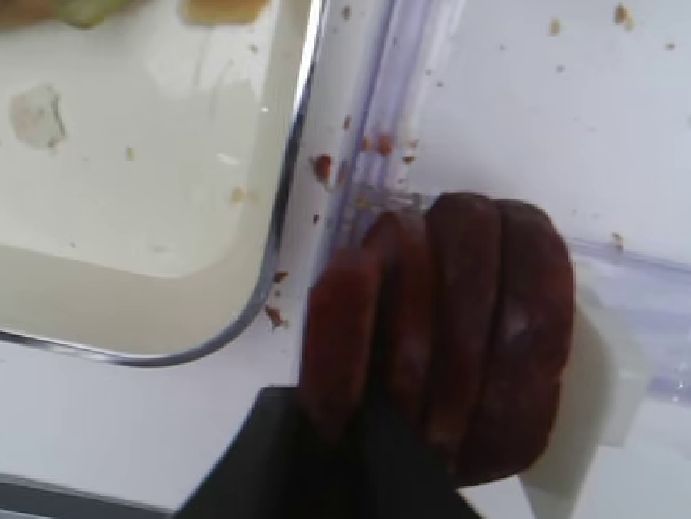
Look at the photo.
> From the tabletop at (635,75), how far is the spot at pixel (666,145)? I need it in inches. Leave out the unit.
0.7
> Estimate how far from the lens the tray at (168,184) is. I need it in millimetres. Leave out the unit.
174
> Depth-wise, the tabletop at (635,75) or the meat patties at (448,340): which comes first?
meat patties
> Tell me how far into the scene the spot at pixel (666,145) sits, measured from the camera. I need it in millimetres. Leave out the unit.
169
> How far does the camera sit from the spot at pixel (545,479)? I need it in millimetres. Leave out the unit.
146
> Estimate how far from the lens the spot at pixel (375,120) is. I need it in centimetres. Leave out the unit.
16.8
